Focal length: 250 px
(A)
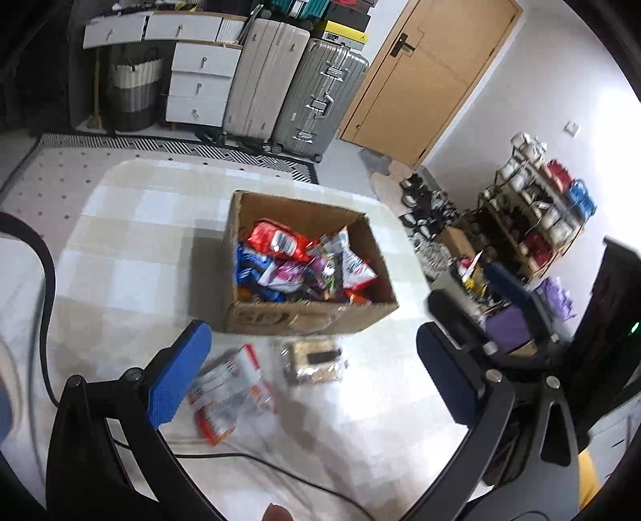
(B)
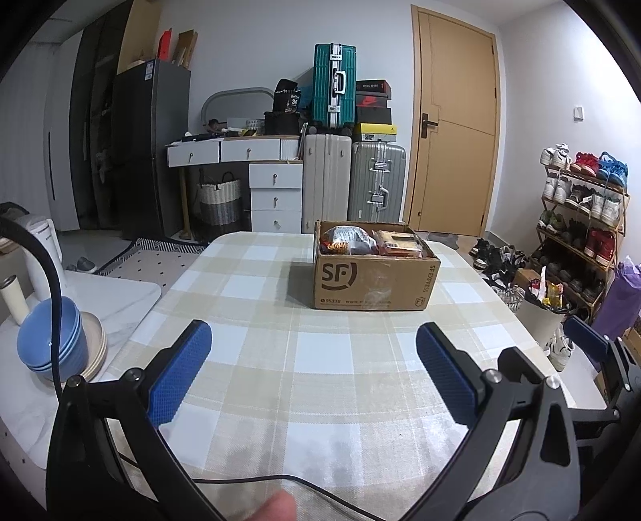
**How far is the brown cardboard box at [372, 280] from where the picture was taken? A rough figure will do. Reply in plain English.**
That's 38 centimeters.

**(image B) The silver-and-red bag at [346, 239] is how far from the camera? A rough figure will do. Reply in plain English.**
Around 45 centimeters.

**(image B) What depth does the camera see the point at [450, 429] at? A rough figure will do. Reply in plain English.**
Close to 20 centimeters.

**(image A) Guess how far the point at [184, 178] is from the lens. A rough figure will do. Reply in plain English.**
It's 43 centimeters away.

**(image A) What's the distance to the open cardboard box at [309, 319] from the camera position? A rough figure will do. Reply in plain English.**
The depth is 29 centimeters.

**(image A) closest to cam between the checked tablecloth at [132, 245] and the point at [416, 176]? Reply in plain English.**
The checked tablecloth at [132, 245] is nearer.

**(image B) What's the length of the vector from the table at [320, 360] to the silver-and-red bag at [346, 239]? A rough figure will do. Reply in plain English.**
22 centimeters

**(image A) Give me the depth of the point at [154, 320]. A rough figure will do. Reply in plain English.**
About 27 centimeters from the camera.

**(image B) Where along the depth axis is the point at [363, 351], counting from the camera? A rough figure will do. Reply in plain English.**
Somewhere near 33 centimeters.

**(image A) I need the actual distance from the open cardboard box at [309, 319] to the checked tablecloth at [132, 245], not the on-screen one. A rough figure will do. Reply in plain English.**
I get 30 centimeters.

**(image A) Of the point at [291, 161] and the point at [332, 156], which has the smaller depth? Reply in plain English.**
the point at [291, 161]

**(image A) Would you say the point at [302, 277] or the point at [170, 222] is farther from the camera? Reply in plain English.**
The point at [170, 222], by depth.

